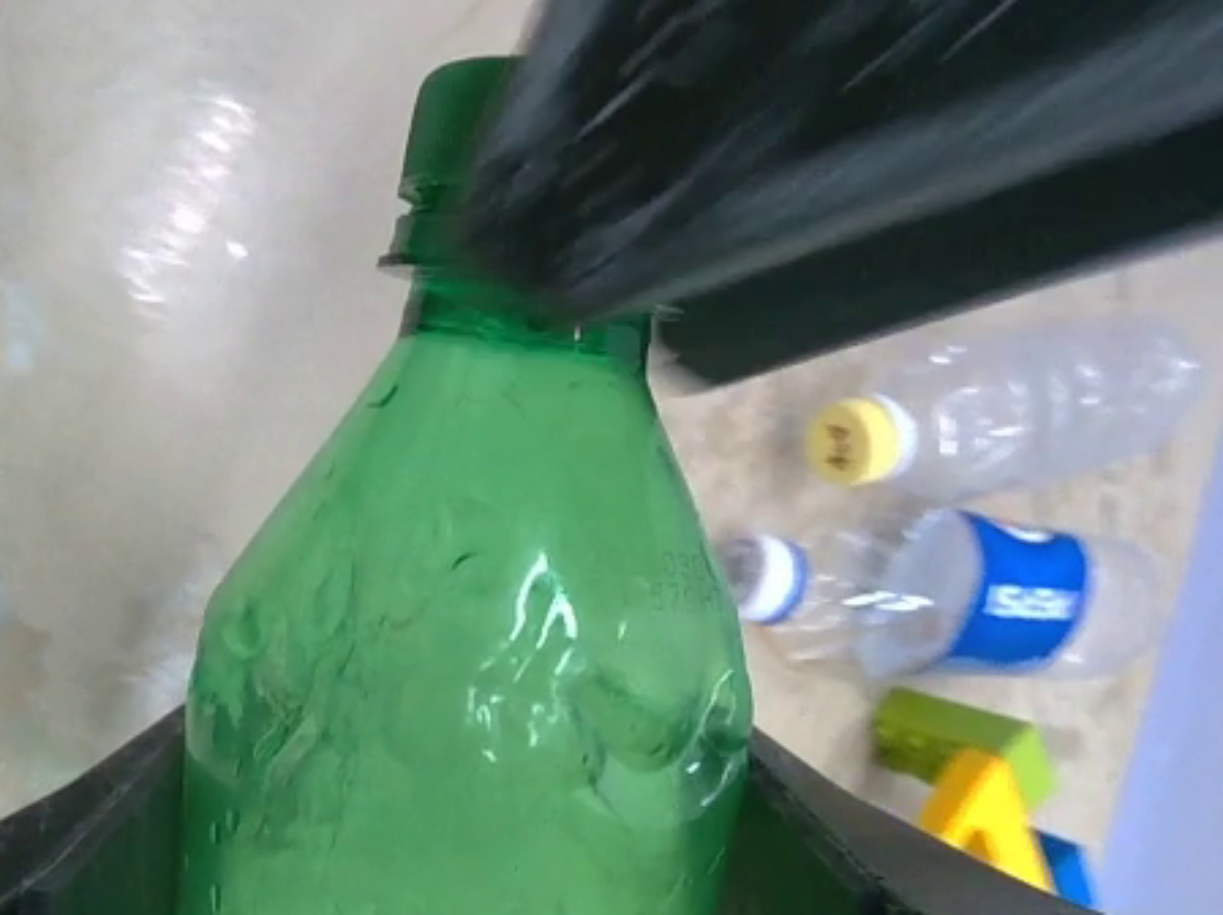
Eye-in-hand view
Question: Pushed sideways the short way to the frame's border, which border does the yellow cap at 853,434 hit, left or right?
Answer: right

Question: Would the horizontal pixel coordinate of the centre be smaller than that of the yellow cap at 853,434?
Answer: yes

